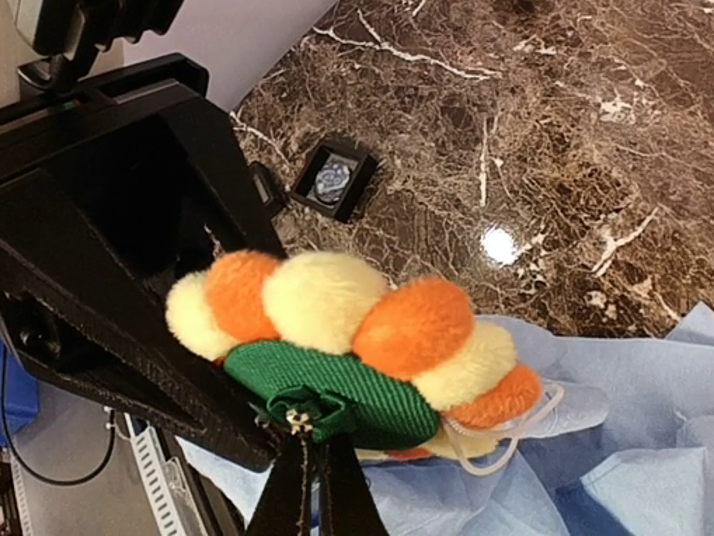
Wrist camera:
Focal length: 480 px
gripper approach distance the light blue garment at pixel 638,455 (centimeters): 5.1
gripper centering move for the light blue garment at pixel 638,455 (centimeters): right 17.0, down 11.5
